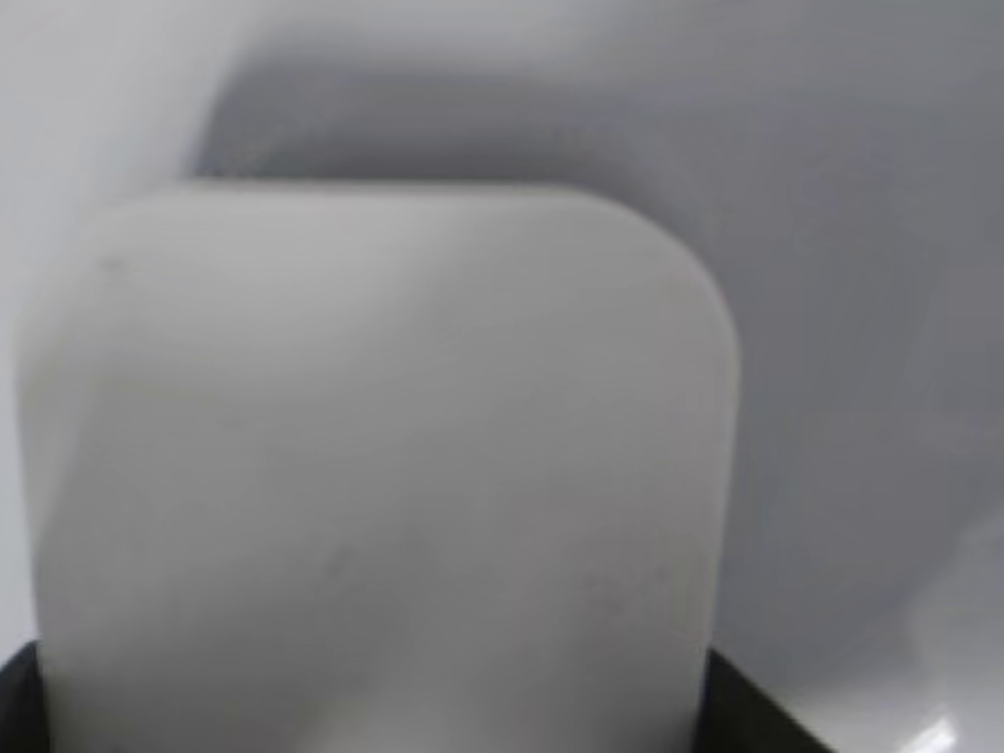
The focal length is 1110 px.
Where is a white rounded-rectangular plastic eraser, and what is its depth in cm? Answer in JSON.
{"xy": [376, 453], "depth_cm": 9.9}
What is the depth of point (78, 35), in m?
0.13
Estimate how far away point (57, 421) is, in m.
0.10
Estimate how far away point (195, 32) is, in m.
0.13
